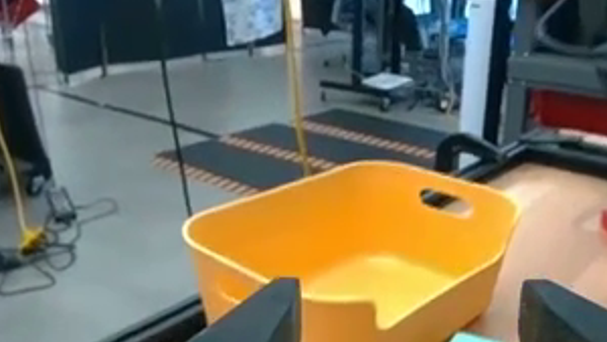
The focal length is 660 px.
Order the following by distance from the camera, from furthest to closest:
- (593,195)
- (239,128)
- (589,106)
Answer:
(239,128)
(589,106)
(593,195)

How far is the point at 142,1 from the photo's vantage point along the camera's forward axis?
5.715 metres

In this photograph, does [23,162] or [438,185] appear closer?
[438,185]

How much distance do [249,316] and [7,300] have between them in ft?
7.976

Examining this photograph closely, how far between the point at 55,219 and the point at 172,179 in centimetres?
69.5

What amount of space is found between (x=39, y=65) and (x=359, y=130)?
117.58 inches

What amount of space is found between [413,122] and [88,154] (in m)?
1.953

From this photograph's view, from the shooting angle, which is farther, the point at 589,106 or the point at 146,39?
the point at 146,39

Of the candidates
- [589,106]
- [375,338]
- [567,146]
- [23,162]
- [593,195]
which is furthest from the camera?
[23,162]

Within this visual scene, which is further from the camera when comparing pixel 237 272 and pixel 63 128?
pixel 63 128

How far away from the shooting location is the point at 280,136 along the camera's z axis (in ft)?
13.345

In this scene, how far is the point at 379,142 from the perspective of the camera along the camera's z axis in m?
3.732

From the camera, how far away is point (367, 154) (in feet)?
11.609

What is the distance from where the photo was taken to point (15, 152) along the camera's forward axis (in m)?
3.124

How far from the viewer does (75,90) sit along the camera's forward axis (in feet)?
17.667

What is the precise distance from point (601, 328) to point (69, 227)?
2.970m

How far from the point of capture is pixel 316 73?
5141mm

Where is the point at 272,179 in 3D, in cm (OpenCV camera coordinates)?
(-15.3, 4.5, 337.3)

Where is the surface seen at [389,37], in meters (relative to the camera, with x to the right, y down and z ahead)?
(0.639, -0.974, 4.836)

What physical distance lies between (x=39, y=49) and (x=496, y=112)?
4117mm

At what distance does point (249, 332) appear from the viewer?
3.27 inches

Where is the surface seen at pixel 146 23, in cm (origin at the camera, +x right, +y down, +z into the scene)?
(-132.5, -125.4, 577.8)

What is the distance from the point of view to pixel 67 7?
5437 millimetres
